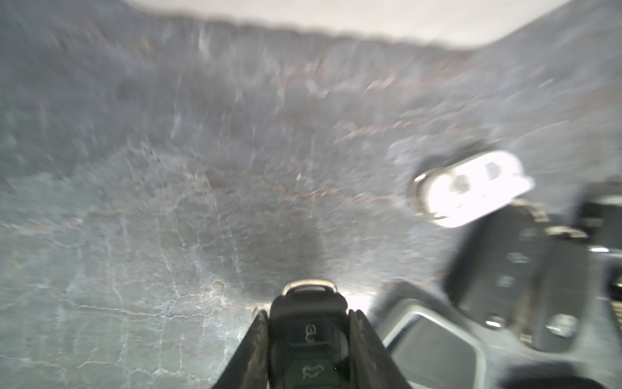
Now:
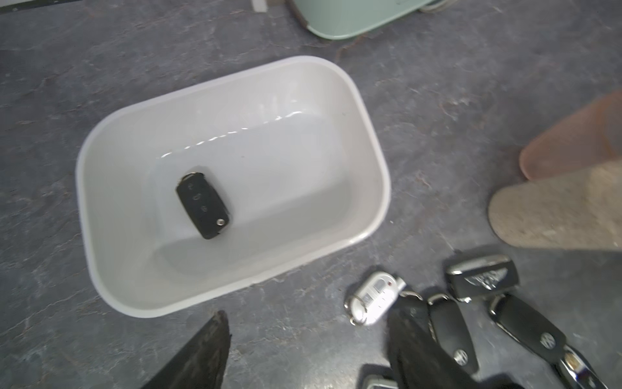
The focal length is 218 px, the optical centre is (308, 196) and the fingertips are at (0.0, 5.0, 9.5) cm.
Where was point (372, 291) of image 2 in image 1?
[480, 176]
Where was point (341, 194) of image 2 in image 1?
out of view
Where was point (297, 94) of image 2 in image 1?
out of view
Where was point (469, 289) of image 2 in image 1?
[619, 238]
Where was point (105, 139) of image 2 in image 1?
out of view
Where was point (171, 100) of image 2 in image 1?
out of view
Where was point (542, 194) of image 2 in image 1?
out of view
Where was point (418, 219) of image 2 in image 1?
[591, 100]
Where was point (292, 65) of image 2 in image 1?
out of view
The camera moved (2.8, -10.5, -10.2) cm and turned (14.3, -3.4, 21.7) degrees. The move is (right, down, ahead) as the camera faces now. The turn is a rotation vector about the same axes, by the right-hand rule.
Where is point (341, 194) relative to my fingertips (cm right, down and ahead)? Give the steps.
Same point in image 1: out of view, so can't triangulate
Depth by eye ≈ 23.5 cm
Right of the camera = (x − centre x) × depth ÷ focal length = (341 − 308) × 23.5 ÷ 218 = 3.6 cm
Down from the camera = (y − centre y) × depth ÷ focal length = (194 − 196) × 23.5 ÷ 218 = -0.2 cm
From the fingertips = (right, down, depth) − fingertips = (3.6, -0.2, 23.5) − (0.0, 5.0, 9.5) = (3.6, -5.2, 14.0) cm
Is that point where the fingertips would close? no
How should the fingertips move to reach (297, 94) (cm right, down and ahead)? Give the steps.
Same point in image 1: out of view, so can't triangulate
Depth by eye ≈ 23.1 cm
Right of the camera ≈ -1.1 cm
Down from the camera ≈ -10.1 cm
From the fingertips = (right, down, depth) − fingertips = (-1.1, -10.1, 23.1) − (0.0, 5.0, 9.5) = (-1.1, -15.1, 13.6) cm
Is that point where the fingertips would close? no
